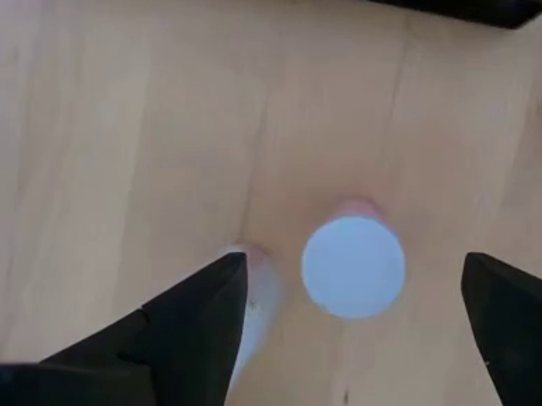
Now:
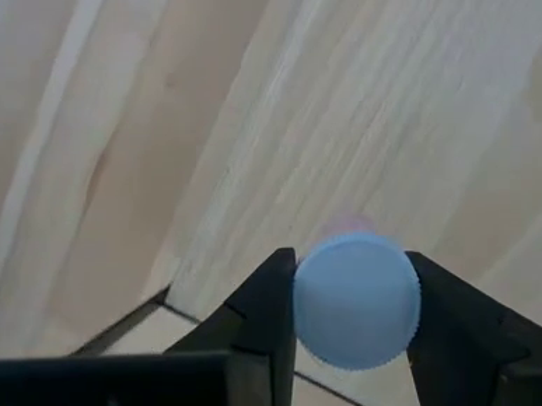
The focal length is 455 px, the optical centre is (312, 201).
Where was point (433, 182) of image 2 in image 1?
out of view
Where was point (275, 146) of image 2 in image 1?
out of view
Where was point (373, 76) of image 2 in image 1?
out of view
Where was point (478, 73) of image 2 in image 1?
out of view
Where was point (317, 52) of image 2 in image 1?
out of view
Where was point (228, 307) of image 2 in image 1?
on the gripper
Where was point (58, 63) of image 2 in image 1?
out of view
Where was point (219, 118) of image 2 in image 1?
out of view
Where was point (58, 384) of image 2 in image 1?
on the gripper
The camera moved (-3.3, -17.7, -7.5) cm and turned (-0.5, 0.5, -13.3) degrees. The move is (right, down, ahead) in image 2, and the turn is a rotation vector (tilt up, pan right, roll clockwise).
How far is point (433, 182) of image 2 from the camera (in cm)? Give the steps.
Same point in image 1: out of view, so can't triangulate
Depth by eye ≈ 18.5 cm
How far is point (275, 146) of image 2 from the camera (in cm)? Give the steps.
Same point in image 1: out of view, so can't triangulate
Depth by eye ≈ 19.1 cm
